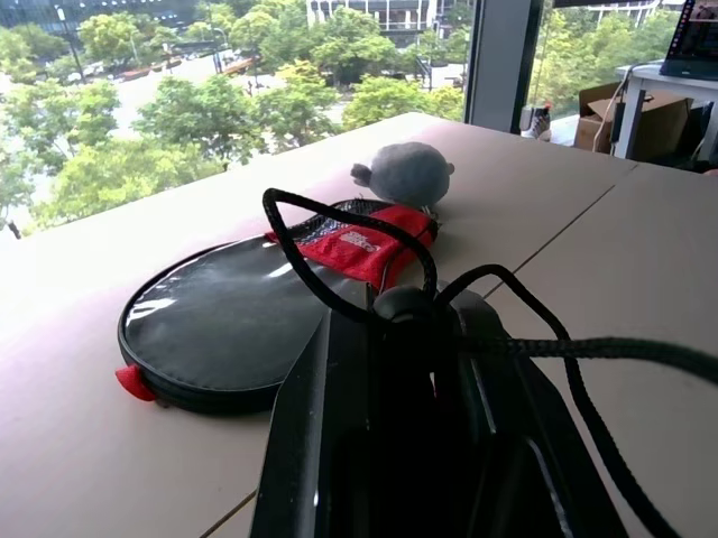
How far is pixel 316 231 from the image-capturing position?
41.8 centimetres

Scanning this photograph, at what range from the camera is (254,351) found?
0.292 meters

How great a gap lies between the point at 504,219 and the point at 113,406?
1.268 feet

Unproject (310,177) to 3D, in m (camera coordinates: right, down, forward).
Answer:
(-0.064, -0.126, 0.588)

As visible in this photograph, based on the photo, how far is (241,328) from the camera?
0.310 meters

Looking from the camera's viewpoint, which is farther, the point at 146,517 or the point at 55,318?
the point at 55,318

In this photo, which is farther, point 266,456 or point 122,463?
point 122,463

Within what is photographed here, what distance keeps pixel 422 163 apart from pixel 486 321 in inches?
15.56

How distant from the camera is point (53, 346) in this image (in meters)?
0.328

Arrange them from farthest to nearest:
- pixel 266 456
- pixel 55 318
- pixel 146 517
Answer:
pixel 55 318, pixel 146 517, pixel 266 456

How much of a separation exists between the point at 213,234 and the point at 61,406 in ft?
0.725

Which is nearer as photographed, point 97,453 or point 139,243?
point 97,453

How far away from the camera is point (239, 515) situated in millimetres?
218

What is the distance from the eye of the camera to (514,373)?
68 mm

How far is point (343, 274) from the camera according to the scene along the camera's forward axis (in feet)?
1.200

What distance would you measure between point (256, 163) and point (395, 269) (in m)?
0.368

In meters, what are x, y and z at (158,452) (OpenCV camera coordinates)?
(-0.113, 0.102, 0.249)

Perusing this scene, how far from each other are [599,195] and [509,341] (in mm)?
513

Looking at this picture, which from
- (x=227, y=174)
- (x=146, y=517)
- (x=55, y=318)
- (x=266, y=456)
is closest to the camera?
(x=266, y=456)

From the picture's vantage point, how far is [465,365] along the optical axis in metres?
0.067

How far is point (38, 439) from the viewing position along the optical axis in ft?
0.850

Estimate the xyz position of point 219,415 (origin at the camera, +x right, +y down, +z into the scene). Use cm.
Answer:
(-8.5, 8.7, 26.9)

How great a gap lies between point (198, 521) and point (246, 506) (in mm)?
23
